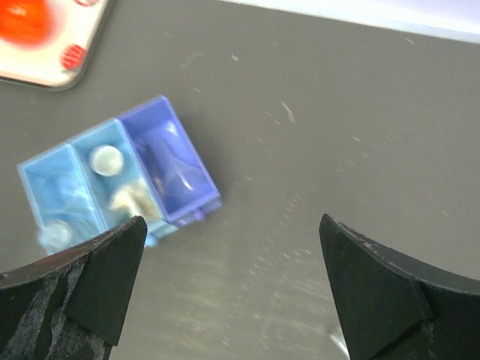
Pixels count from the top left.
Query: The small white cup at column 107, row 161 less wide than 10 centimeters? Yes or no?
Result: Yes
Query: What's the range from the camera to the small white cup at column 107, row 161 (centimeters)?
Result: 43.5 centimeters from the camera.
